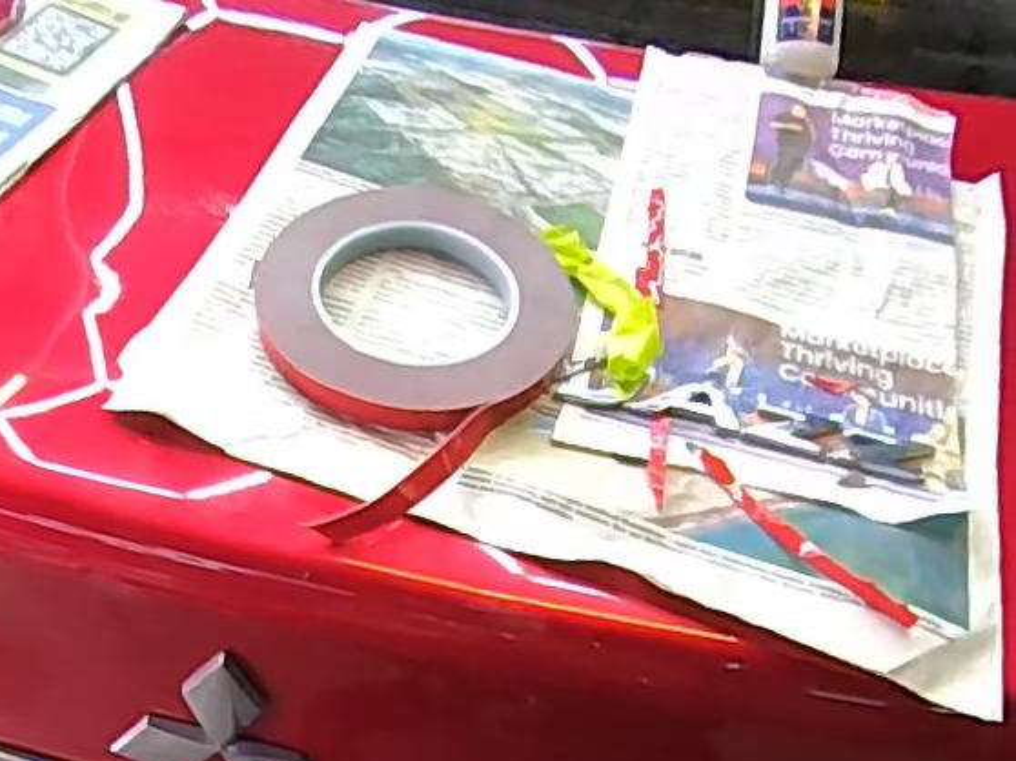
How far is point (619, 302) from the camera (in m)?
0.398
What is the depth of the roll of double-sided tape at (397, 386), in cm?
39.1
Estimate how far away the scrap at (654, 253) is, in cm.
44.3
